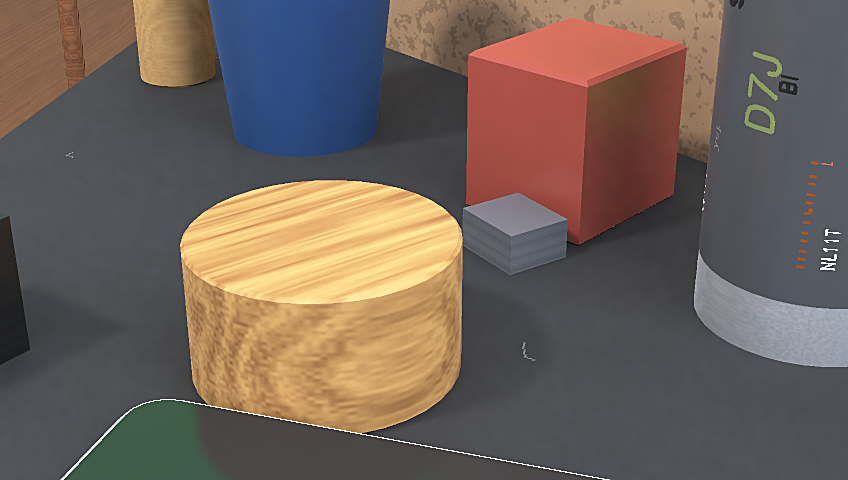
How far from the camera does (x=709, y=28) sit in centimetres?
38.2

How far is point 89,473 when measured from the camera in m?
0.238

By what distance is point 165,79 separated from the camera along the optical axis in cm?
46.1

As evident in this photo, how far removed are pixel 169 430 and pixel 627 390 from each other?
9.9cm

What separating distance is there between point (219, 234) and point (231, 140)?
146 mm

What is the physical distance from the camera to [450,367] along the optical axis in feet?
0.903

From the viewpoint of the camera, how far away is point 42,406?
27.3 centimetres

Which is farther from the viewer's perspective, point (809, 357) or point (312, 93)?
point (312, 93)

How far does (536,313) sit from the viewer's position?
31.0 cm

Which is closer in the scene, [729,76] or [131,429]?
[131,429]

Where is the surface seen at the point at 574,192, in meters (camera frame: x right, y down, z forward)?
(0.040, -0.013, 0.337)

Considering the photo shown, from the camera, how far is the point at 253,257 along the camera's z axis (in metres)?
0.265

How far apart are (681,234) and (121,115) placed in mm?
200

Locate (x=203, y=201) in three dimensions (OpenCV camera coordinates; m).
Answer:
(-0.065, -0.011, 0.371)

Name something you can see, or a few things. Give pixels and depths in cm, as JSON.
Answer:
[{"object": "cylinder", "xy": [325, 303], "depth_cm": 24.8}]

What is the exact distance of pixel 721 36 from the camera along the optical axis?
0.934ft

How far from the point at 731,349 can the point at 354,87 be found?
0.515 feet

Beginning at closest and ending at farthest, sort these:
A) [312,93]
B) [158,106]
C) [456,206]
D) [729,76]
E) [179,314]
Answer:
[729,76] → [179,314] → [456,206] → [312,93] → [158,106]
